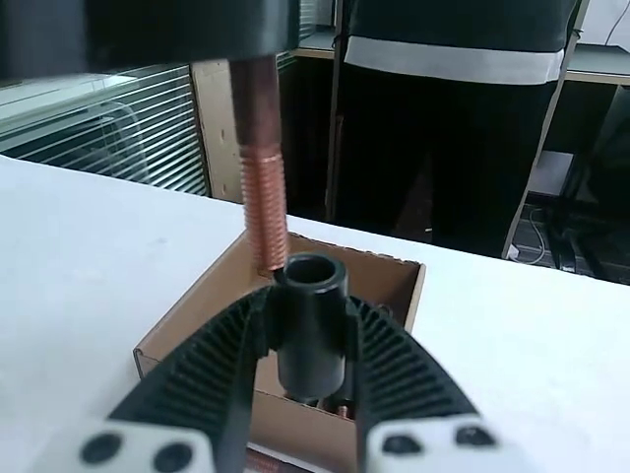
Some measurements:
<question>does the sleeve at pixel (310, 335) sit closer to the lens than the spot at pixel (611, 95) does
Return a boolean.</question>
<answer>True</answer>
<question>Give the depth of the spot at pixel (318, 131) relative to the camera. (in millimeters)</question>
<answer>1832 millimeters</answer>
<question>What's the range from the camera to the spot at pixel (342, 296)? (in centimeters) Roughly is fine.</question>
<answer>12 centimeters</answer>
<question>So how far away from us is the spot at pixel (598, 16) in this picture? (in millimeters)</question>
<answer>1665 millimeters</answer>
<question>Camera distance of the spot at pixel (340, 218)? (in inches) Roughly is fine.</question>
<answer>42 inches</answer>
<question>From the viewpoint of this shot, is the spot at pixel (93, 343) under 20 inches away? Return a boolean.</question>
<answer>True</answer>
